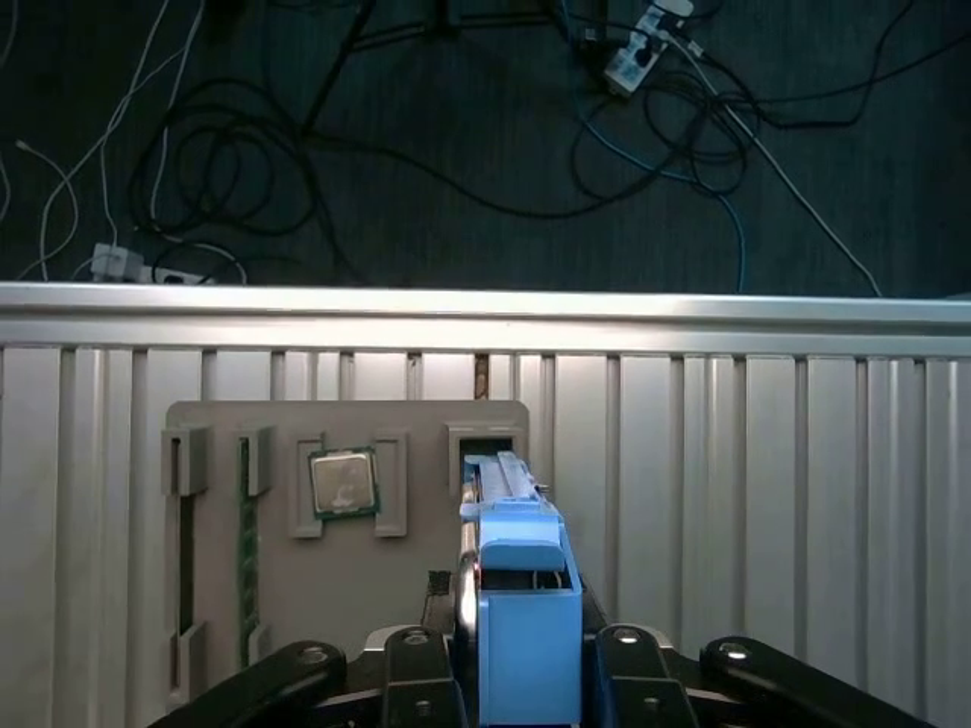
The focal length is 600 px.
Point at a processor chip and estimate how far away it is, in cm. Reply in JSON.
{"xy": [342, 473], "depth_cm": 33.6}
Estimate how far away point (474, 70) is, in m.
1.233
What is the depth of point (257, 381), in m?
0.353
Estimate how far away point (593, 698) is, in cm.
11.3
